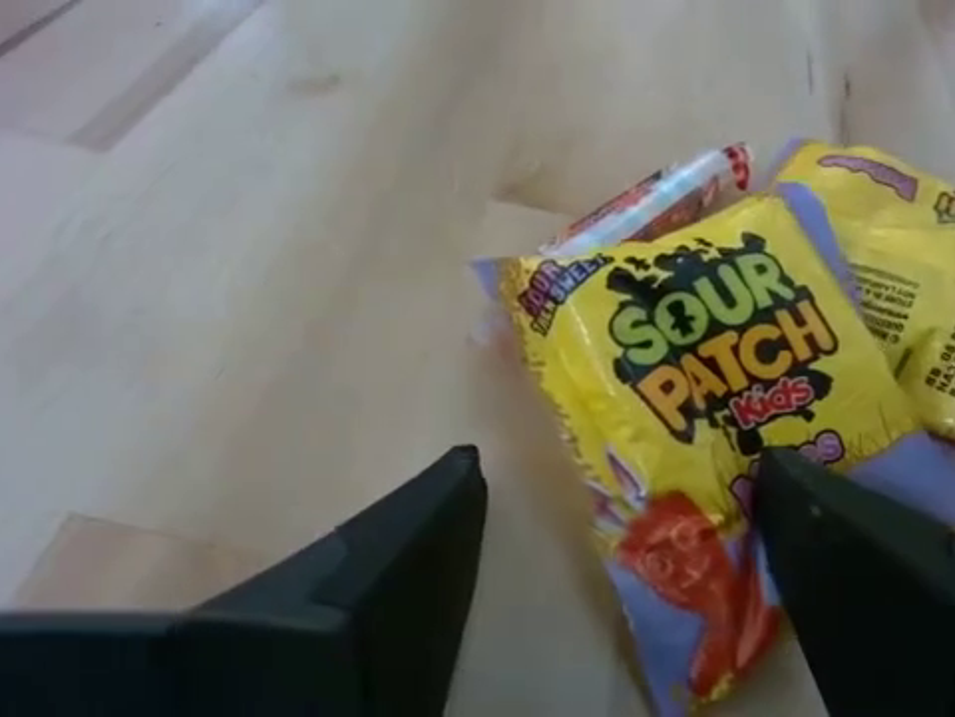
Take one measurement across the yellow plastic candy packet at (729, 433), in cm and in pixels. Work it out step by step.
Real span ~ 5.1 cm
Endpoints: (587, 488), (890, 372)
Span in pixels = sqrt((890 - 587)**2 + (488 - 372)**2) = 324 px
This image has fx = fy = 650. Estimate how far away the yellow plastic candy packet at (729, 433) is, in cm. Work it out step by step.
Depth = focal length * real span / span in pixels = 650 * 5.1 / 324 = 10.2 cm
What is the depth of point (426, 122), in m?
0.155
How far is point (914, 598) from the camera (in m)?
0.066
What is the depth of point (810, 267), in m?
0.107
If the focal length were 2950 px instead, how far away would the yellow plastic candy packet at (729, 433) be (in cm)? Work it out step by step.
Depth = focal length * real span / span in pixels = 2950 * 5.1 / 324 = 46.4 cm
